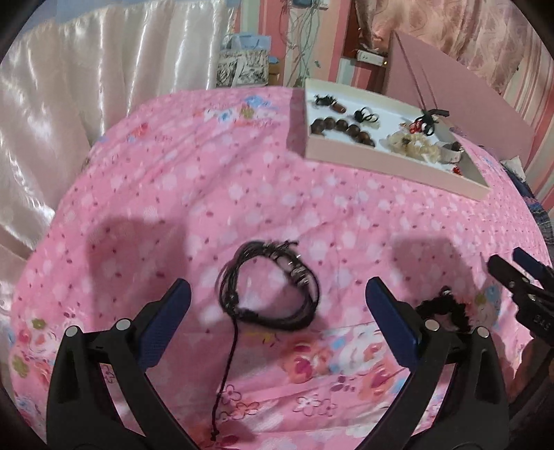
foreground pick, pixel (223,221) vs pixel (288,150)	pixel (223,221)
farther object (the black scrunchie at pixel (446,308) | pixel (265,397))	the black scrunchie at pixel (446,308)
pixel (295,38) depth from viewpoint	79.9 cm
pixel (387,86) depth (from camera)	84.3 cm
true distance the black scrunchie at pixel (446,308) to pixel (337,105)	35.7 cm
